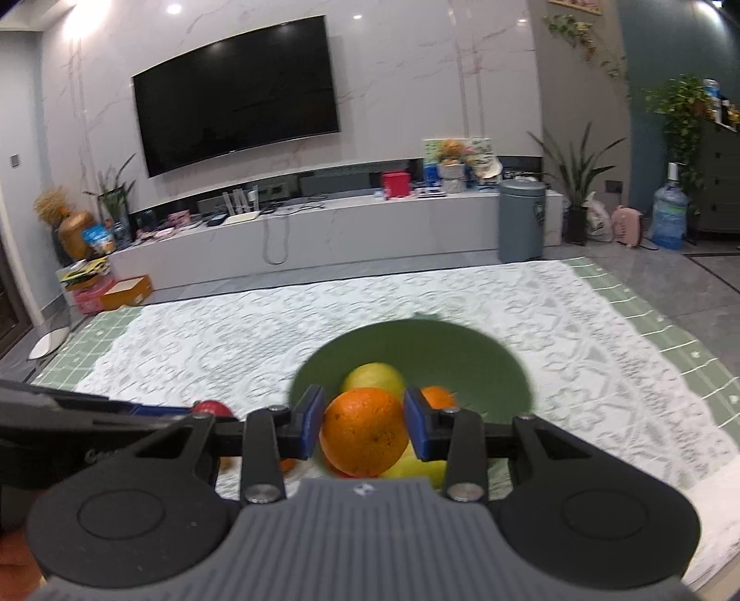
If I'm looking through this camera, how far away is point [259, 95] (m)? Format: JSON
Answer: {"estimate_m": 1.53}
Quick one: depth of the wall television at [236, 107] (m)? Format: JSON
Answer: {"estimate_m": 1.55}
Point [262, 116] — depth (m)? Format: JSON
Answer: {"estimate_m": 1.59}
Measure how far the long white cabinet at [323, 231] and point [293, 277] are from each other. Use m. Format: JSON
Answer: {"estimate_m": 0.28}
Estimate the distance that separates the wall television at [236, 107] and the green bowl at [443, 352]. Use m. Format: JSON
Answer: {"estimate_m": 1.85}
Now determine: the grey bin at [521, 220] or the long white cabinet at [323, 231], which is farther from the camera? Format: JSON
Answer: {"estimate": "long white cabinet"}
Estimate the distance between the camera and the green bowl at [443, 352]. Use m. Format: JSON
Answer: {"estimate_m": 0.33}
